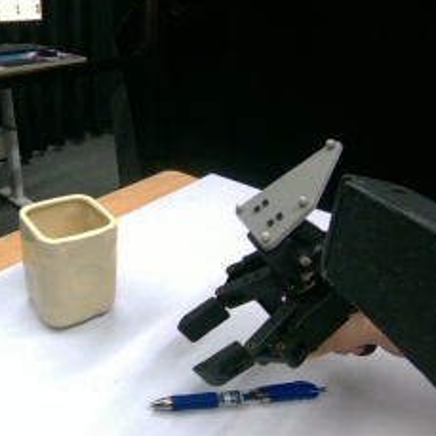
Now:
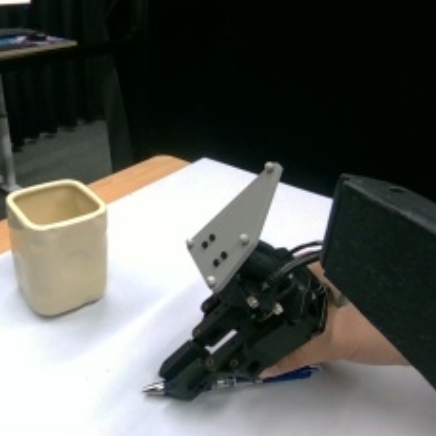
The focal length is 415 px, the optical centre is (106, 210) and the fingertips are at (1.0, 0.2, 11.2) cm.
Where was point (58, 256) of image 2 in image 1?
[68, 268]
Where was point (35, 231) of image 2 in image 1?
[47, 244]
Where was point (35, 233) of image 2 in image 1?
[47, 246]
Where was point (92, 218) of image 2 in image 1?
[102, 232]
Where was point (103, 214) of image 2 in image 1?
[113, 228]
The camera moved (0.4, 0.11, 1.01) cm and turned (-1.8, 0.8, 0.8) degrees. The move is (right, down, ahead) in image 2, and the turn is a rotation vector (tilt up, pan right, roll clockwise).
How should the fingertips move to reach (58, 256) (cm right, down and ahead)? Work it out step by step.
Match in image 1: (68, 268)
Lens distortion: small
With the camera's turn undone = (68, 268) rotated by (1.8, -0.8, -0.8) degrees = (63, 255)
Shift in x = 63 - 58 = 5 px, too small to triangulate
Estimated depth ~ 36.7 cm
Right of the camera = (x - centre x) * depth / focal length = (58 - 106) * 36.7 / 415 = -4.2 cm
Down from the camera = (y - centre y) * depth / focal length = (256 - 210) * 36.7 / 415 = 4.1 cm
Offset = (right, down, depth) - fingertips = (-4.2, 4.1, 36.7) - (1.0, 0.2, 11.2) = (-5.2, 3.9, 25.5) cm
Between the fingers? no
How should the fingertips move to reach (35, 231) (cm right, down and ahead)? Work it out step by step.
Match in image 1: (47, 244)
Lens distortion: small
With the camera's turn undone = (47, 244) rotated by (1.8, -0.8, -0.8) degrees = (42, 232)
Shift in x = 42 - 35 = 7 px, too small to triangulate
Estimated depth ~ 35.3 cm
Right of the camera = (x - centre x) * depth / focal length = (35 - 106) * 35.3 / 415 = -6.0 cm
Down from the camera = (y - centre y) * depth / focal length = (231 - 210) * 35.3 / 415 = 1.8 cm
Offset = (right, down, depth) - fingertips = (-6.0, 1.8, 35.3) - (1.0, 0.2, 11.2) = (-7.0, 1.6, 24.1) cm
Between the fingers? no
